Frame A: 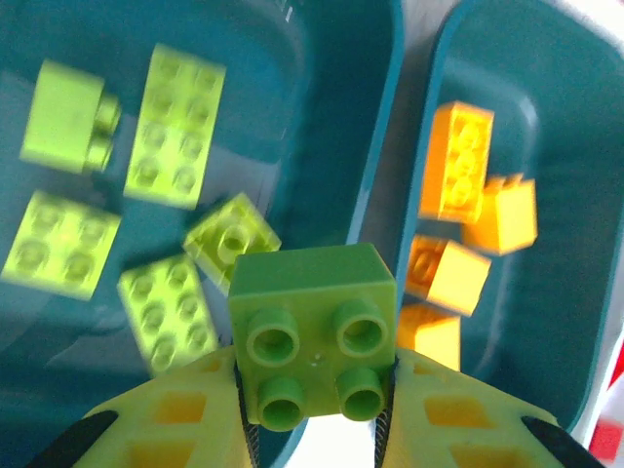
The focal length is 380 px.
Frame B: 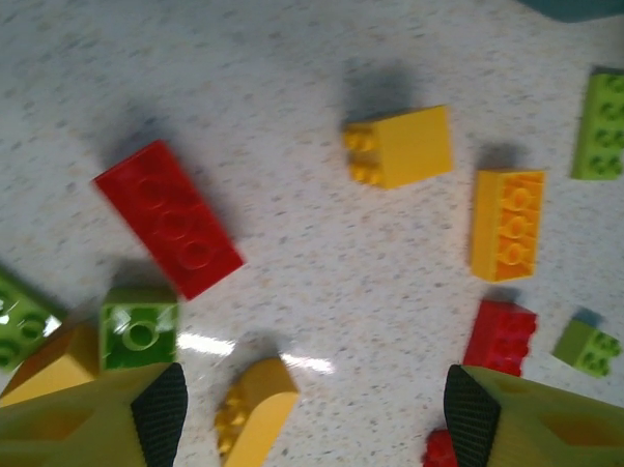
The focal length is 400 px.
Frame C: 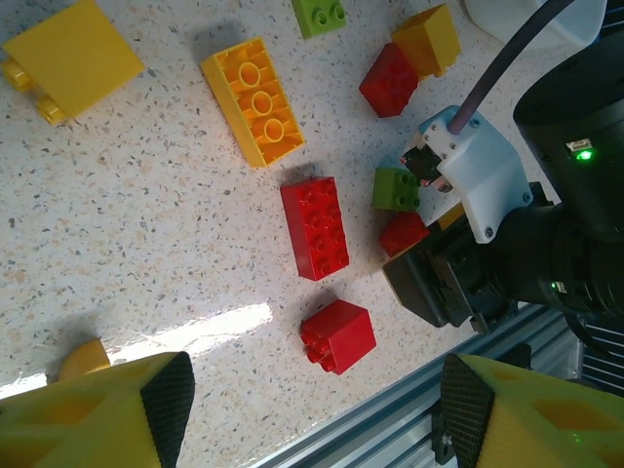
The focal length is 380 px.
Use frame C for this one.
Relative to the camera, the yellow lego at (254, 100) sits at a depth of 21 cm.
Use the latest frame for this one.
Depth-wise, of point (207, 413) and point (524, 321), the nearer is point (207, 413).
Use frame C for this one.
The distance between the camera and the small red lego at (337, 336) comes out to 25 cm.
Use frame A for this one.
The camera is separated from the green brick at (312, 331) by 7 cm.
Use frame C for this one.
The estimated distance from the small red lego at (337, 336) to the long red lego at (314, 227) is 7 cm.
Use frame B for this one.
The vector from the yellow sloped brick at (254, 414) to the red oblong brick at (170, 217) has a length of 10 cm.
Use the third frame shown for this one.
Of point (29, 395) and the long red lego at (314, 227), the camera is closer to point (29, 395).
